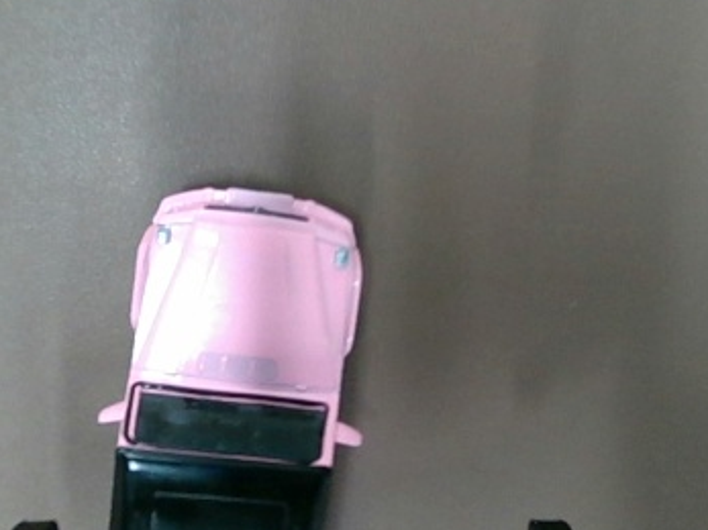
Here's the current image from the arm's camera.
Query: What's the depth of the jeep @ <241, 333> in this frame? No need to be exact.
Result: Approx. 0.18 m.
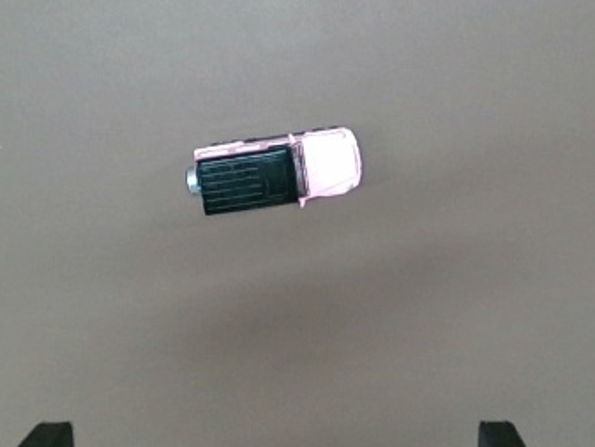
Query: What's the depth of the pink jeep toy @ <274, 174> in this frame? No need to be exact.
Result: Approx. 0.50 m.
